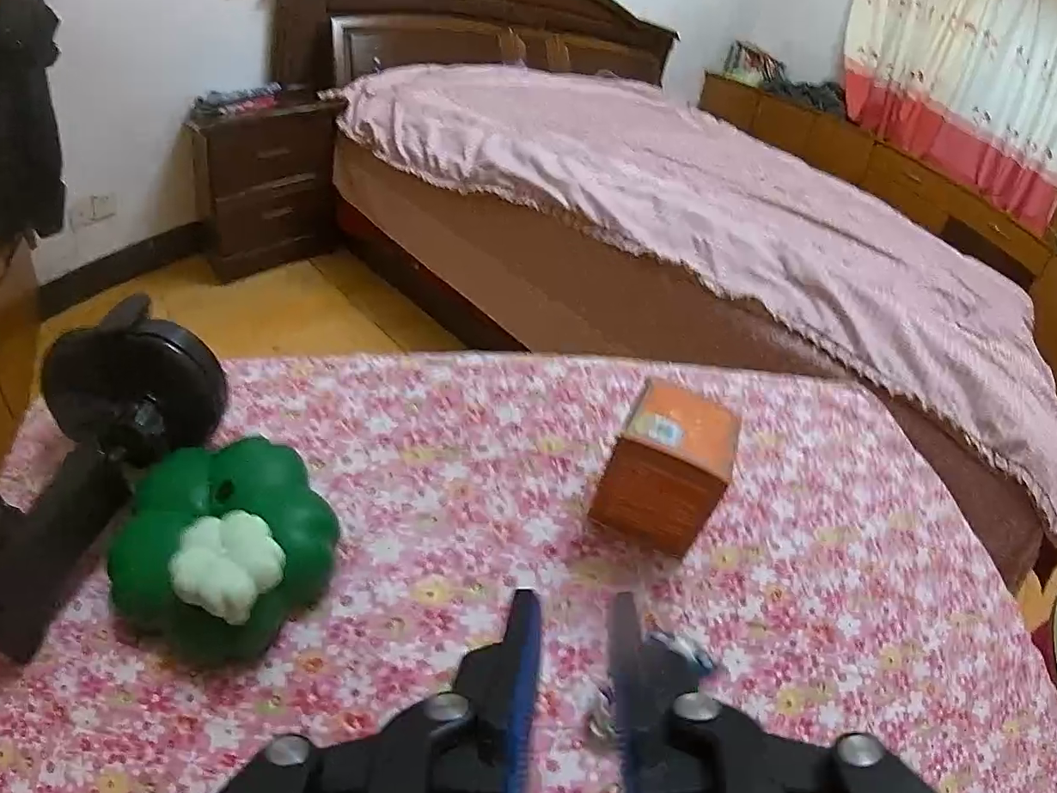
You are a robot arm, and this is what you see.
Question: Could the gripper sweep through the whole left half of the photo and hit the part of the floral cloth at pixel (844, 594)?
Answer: no

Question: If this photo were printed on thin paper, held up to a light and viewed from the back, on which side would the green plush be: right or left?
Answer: right

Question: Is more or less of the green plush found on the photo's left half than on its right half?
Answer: more

